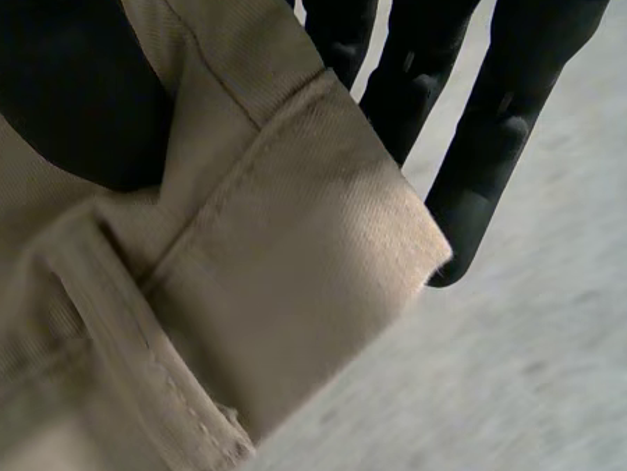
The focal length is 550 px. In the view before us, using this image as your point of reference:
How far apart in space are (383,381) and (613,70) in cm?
59.3

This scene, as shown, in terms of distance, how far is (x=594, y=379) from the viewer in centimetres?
68.5

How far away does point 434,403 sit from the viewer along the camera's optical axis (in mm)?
601

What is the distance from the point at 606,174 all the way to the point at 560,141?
0.265 feet

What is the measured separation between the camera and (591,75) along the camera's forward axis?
0.829 m

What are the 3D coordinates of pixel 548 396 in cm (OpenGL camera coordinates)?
(27.4, -18.9, -65.5)

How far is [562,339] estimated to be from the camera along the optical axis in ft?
2.256

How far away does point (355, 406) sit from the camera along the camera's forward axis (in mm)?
568

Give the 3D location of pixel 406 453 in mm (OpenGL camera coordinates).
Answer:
(97, -229, -574)

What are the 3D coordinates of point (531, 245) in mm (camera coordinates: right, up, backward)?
(273, -14, -714)

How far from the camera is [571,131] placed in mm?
792

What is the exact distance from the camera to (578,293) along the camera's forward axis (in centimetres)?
71.7

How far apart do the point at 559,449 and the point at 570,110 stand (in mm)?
455

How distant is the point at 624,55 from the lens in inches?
33.92

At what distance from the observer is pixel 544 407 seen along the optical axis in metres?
0.648

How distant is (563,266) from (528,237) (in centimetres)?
6.0

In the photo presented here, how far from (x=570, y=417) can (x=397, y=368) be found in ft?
0.752
